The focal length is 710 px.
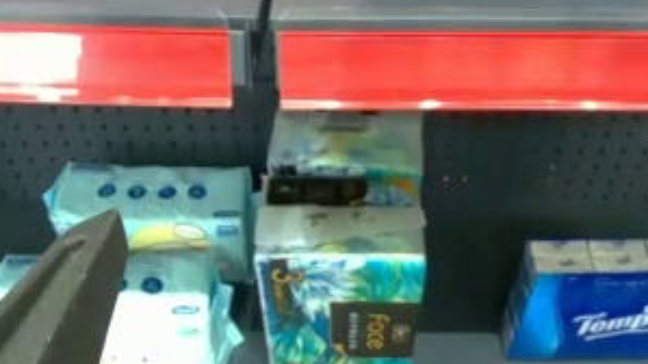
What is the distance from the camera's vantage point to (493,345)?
688 mm

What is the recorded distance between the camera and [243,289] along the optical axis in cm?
72.7

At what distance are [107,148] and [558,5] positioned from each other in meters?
0.58

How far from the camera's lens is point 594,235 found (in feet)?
2.61

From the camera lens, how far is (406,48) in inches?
14.54

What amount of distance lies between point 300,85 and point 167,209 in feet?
1.14

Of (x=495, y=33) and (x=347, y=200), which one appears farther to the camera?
(x=347, y=200)

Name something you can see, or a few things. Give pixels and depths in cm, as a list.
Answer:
- blue pack (592, 297): 60.3 cm
- green box (339, 287): 55.2 cm

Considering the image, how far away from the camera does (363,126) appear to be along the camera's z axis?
24.98 inches

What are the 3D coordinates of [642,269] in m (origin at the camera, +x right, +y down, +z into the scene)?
(0.275, 0.075, 0.588)

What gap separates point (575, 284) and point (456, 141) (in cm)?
23.2

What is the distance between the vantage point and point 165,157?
2.701ft

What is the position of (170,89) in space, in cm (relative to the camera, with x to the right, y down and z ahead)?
(-7.9, -4.7, 38.1)

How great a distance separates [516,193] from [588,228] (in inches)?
3.62

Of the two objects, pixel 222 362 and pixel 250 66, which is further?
pixel 222 362

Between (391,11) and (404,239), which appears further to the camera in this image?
(404,239)

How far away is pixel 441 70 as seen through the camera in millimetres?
372

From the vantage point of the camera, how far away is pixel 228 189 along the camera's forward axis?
723 millimetres
